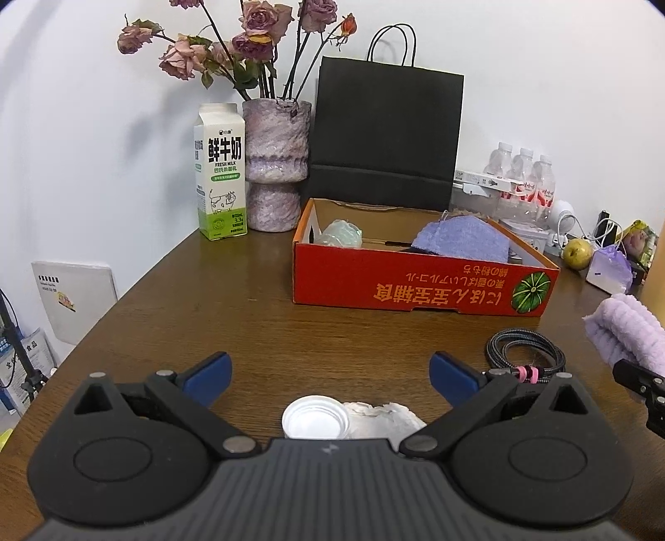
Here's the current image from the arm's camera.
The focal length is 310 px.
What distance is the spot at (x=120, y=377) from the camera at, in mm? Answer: Roughly 208 millimeters.
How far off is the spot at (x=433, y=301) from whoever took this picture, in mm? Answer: Roughly 331 millimeters.
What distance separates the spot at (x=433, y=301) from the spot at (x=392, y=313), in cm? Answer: Roughly 4.7 centimeters.
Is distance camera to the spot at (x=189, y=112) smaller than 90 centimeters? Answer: Yep.
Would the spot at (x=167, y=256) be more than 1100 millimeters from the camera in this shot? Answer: Nope.
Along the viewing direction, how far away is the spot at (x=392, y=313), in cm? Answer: Roughly 33.4 centimeters.
